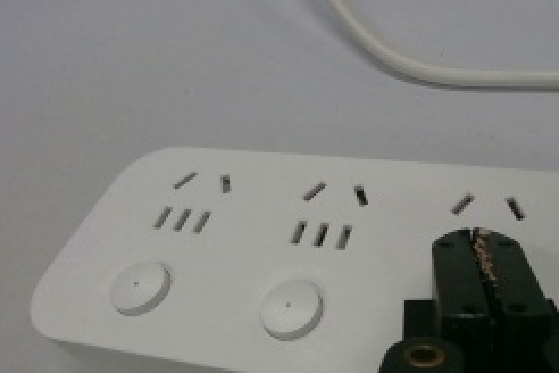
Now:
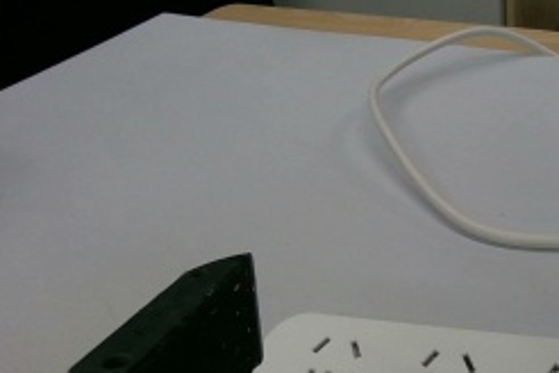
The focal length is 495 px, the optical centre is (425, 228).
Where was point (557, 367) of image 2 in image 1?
[470, 197]
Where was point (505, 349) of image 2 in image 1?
[408, 179]
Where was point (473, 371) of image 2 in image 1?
[365, 205]
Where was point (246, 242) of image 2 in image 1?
[143, 92]
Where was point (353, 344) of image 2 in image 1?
[223, 178]
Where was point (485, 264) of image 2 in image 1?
[415, 107]
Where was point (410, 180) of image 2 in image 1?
[339, 20]
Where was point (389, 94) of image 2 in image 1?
out of view
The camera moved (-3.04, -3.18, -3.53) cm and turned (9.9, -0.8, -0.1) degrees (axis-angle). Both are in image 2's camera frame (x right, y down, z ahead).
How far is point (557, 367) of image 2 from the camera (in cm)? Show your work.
Match in image 1: (470, 197)
Lens distortion: small
Corrected for the turn = (470, 197) rotated by (-9.9, 0.8, 0.1) degrees = (477, 283)
Disparity in y = 283 − 367 = -84 px
Pixels from centre = 283 − 228 = 55 px
Depth = (focal length × move down − pixels from centre × move ahead) ÷ disparity = (495 × (-3.18) − 55 × (-3.53)) ÷ (-84) = (-1574.1 − (-194.15)) ÷ (-84) = -1379.95 ÷ (-84) = 16.4 cm
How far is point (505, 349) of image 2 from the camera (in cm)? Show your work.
Match in image 1: (408, 179)
Lens distortion: small
Corrected for the turn = (408, 179) rotated by (-9.9, 0.8, 0.1) degrees = (415, 265)
Disparity in x = 415 − 505 = -90 px
Pixels from centre = 415 − 425 = -10 px
Depth = (focal length × move right − pixels from centre × move ahead) ÷ disparity = (495 × (-3.04) − (-10) × (-3.53)) ÷ (-90) = (-1504.8 − 35.3) ÷ (-90) = -1540.1 ÷ (-90) = 17.1 cm
